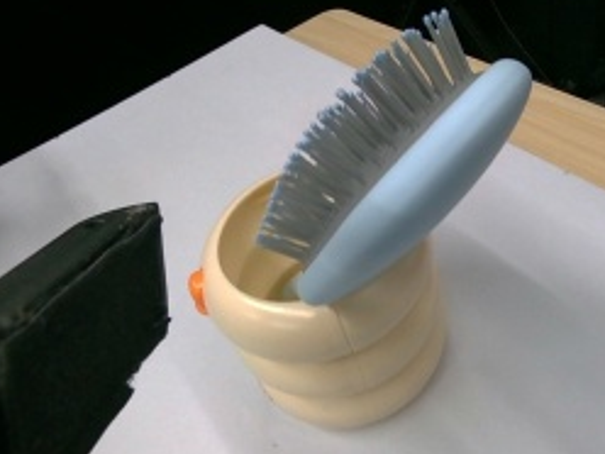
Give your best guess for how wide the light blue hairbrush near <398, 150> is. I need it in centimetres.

4.0 cm

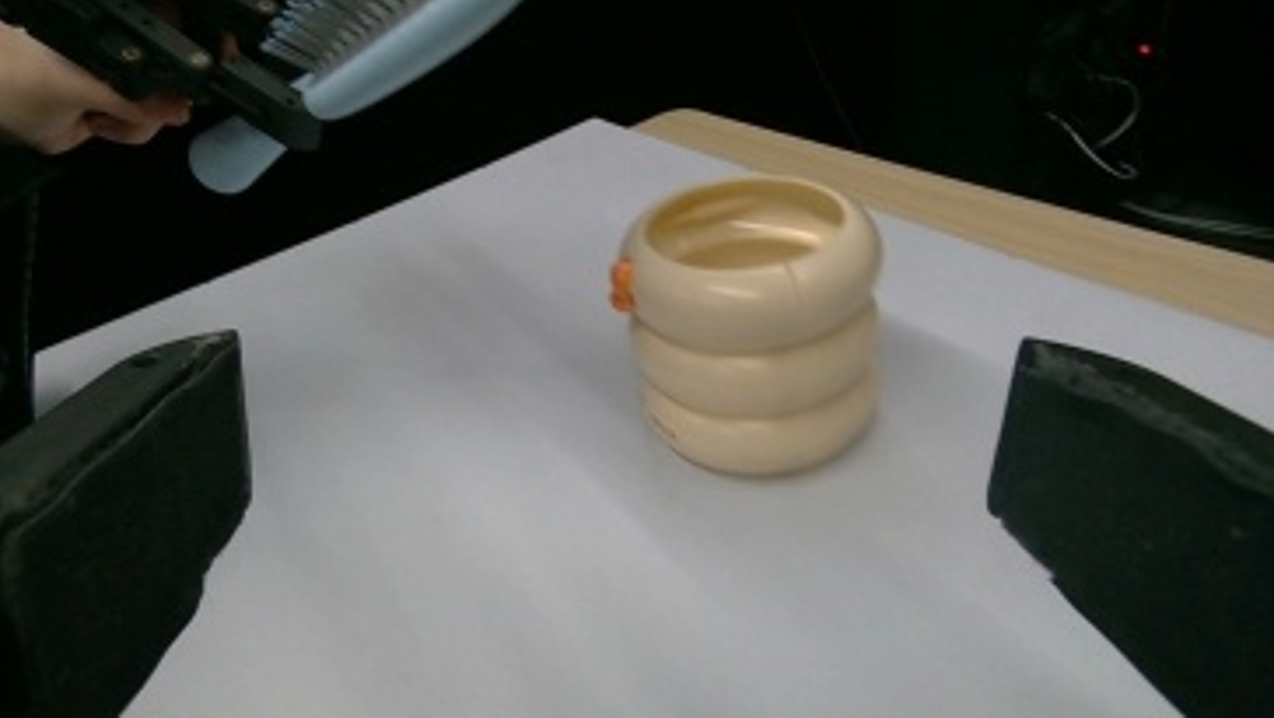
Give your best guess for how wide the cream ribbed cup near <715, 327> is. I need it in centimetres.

9.5 cm

